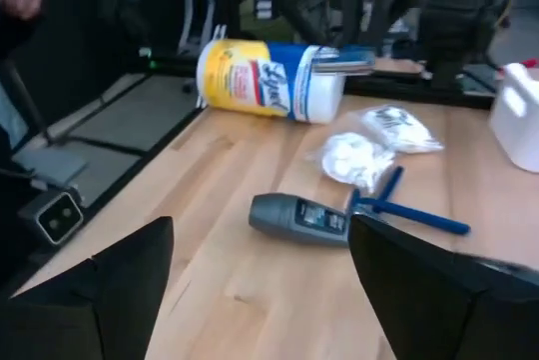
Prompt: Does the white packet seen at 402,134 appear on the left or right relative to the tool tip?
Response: Right

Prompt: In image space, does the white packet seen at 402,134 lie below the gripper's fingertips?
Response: No

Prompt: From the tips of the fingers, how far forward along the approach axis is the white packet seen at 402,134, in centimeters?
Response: ~30.0 cm

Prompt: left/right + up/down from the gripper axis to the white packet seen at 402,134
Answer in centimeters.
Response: Right: 19.5 cm, down: 3.6 cm

